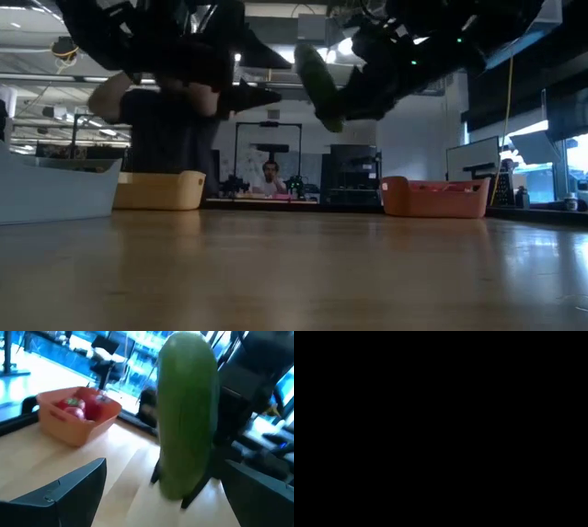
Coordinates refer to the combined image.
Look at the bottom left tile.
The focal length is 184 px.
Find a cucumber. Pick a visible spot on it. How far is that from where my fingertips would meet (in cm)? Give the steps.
Where the fingertips would meet: at (159, 467), depth ≈ 11.0 cm
Cucumber: at (186, 416), depth ≈ 11.0 cm
Ahead = object depth - fingertip depth = 11.0 - 11.0 = 0.0 cm
Right of the fingertips ≈ 1.6 cm
Down from the fingertips ≈ -3.1 cm
Distance = √(ahead² + right² + down²) = √(0.0² + 1.6² + (-3.1)²) = 3.5 cm
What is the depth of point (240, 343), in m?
0.219
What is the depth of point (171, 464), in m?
0.135
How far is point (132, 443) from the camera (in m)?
0.514
